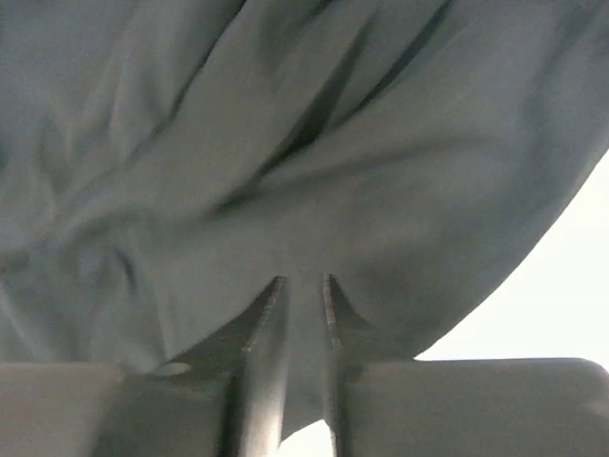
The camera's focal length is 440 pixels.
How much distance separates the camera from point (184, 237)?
10.5 inches
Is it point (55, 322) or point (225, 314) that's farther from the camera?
point (55, 322)
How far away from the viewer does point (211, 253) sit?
10.1 inches
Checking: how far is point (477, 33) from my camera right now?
6.6 inches
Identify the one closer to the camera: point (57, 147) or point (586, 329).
point (586, 329)
